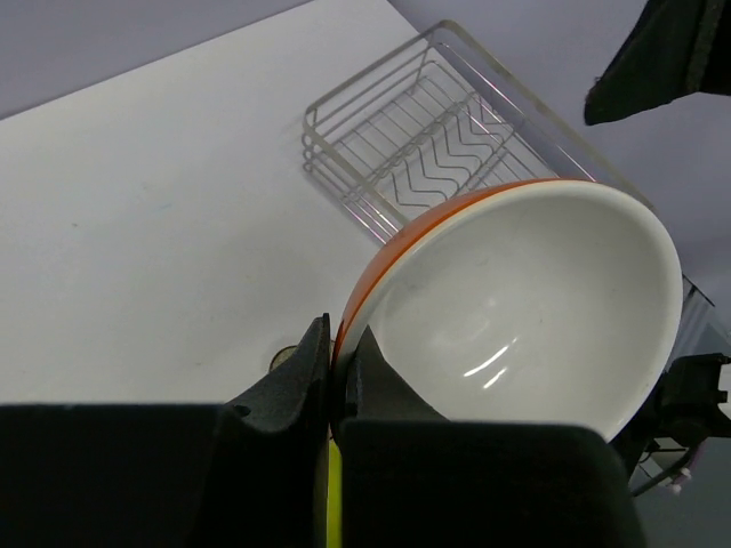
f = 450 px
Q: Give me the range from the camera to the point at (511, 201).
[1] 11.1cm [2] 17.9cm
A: 1
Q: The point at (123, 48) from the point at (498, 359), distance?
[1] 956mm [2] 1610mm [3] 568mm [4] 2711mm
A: 3
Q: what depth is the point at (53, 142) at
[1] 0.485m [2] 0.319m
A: 1
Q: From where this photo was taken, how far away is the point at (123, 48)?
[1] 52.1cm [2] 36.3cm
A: 1
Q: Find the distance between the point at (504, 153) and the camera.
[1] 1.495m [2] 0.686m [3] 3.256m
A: 2
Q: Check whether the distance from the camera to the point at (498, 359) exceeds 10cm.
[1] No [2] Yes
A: 2
